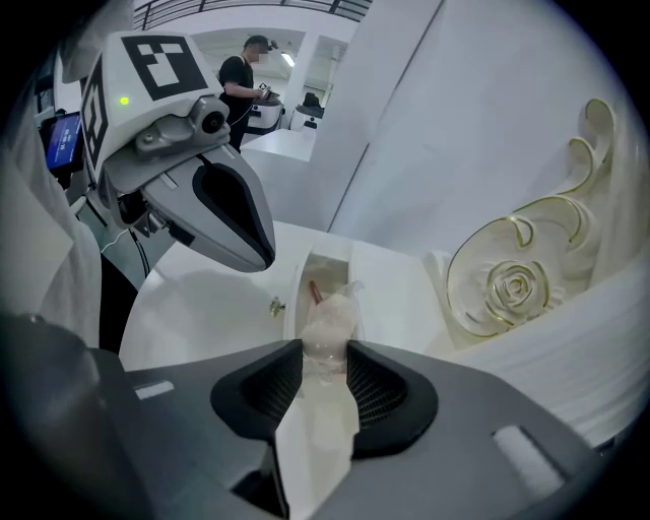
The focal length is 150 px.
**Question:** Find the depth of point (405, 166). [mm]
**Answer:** Approx. 365 mm

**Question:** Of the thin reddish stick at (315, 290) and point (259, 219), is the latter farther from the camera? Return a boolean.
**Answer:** False

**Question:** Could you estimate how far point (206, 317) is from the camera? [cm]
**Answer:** Approx. 16.3 cm

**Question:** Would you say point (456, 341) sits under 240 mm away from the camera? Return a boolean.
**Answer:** True

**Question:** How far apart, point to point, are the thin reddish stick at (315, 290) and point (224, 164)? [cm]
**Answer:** Approx. 18.2 cm

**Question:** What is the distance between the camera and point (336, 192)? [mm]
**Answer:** Approx. 831 mm

